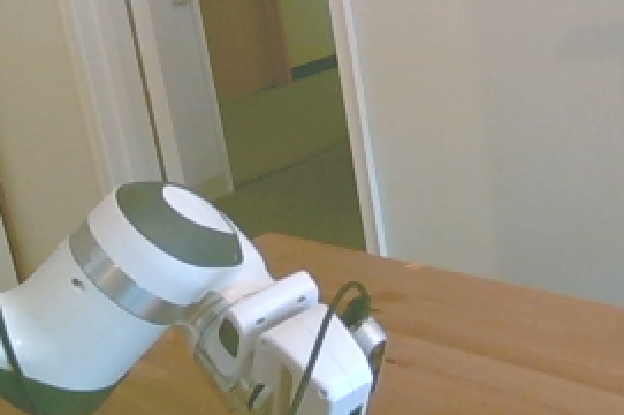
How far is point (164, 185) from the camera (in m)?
0.634
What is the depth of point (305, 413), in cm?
60.2
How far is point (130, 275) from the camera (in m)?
0.596
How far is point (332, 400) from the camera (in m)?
0.564
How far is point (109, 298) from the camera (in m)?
0.597
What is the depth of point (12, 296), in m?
0.626
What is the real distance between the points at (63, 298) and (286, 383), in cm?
15.8
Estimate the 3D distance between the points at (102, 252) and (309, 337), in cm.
14.8
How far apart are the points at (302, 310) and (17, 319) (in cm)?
19.0
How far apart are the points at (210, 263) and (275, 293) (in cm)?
5.0
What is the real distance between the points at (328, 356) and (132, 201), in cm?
16.7
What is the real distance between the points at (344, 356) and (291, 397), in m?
0.068
